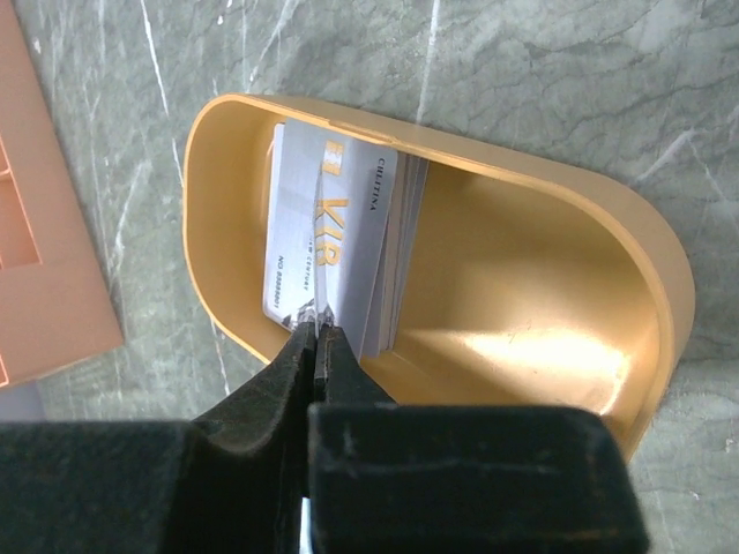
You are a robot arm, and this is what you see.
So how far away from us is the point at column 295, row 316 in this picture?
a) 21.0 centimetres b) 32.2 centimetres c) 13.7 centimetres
a
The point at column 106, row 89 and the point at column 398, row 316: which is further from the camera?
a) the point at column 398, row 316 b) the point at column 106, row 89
b
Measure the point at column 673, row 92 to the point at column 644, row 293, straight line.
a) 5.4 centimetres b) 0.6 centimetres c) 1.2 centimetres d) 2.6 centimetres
a
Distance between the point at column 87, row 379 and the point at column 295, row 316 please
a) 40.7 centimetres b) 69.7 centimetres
a
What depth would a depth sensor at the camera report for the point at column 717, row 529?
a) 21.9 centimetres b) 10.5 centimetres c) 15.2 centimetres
c
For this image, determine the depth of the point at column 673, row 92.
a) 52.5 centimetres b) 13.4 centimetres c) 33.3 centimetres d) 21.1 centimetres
b
